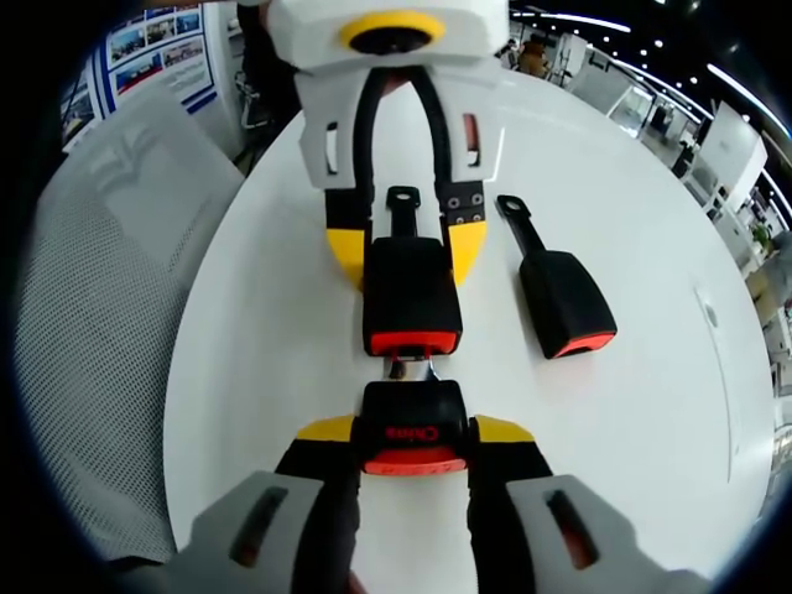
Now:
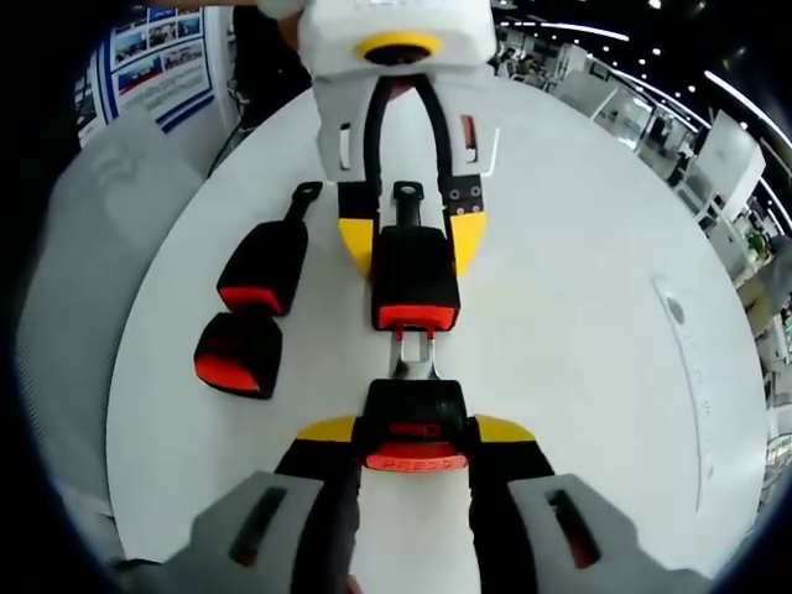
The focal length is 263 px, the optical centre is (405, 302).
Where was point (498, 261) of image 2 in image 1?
[604, 282]
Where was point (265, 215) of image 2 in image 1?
hidden
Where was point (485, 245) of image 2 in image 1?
[592, 266]
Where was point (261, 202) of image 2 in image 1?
hidden
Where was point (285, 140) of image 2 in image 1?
hidden
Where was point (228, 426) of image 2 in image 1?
[393, 493]
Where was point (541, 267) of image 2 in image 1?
[630, 286]
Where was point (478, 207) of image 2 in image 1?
moved
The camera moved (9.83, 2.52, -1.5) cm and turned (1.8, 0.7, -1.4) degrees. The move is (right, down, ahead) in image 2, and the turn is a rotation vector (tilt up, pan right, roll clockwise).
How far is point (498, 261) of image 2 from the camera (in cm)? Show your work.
Same point in image 1: (604, 282)
Lens distortion: too large to triangulate
Depth by eye: about 19.9 cm
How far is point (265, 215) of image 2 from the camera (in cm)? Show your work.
Same point in image 1: hidden, so can't triangulate
Depth by eye: about 21.8 cm
